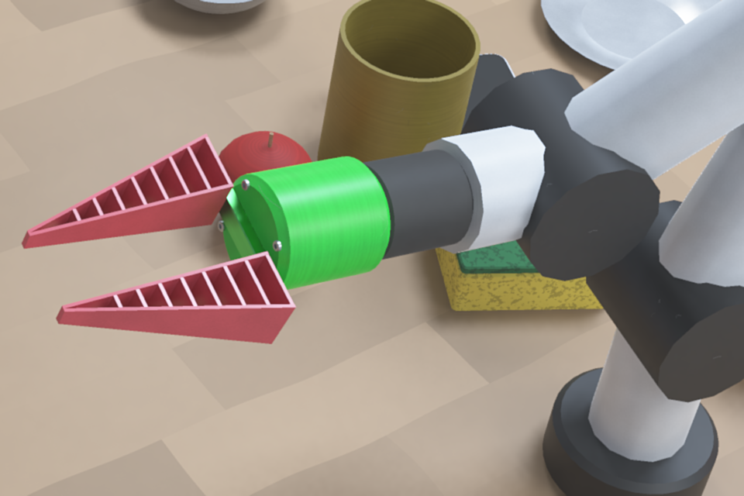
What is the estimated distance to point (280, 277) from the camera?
933mm

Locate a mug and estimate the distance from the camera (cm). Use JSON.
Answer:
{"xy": [389, 101], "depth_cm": 126.3}

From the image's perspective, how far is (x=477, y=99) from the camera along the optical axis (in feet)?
4.610

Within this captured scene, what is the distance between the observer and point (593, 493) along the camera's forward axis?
1149 millimetres

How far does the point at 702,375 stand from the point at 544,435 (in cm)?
13.4

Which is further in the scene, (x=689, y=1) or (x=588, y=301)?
(x=689, y=1)

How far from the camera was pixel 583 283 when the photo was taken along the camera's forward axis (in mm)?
1264

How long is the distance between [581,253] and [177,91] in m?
0.430

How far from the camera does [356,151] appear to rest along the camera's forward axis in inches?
51.11

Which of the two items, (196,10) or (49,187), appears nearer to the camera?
(49,187)

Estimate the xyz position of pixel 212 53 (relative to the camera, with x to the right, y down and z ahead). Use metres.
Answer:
(-0.108, -0.133, 1.412)

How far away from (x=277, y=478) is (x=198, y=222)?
0.791 ft

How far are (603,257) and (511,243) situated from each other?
22.0 cm

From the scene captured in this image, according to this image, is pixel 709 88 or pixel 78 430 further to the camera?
pixel 78 430

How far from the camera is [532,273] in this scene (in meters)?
1.252

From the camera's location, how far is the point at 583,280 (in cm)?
126.3

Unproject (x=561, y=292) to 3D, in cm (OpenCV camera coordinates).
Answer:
(11.6, 2.7, 126.7)

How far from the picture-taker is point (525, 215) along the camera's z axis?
1.004 m
